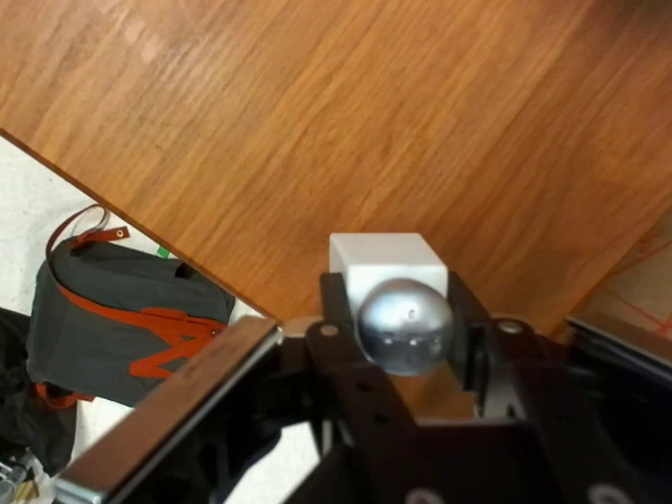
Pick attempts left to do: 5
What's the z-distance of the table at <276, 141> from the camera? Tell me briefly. Roughly 8.7 inches.
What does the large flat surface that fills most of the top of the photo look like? It is a brown tabletop with a visible wood grain.
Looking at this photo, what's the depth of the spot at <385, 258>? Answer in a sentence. Its depth is about 6.4 inches.
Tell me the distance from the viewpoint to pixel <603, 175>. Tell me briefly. Estimated at 9.1 inches.
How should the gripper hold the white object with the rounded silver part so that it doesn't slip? Grip it evenly on opposite sides with gentle, steady pressure.
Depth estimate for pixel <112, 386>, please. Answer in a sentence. I'd estimate 37.1 inches.
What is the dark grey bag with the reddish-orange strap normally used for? It is used for carrying belongings.
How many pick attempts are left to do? 5 pick attempts
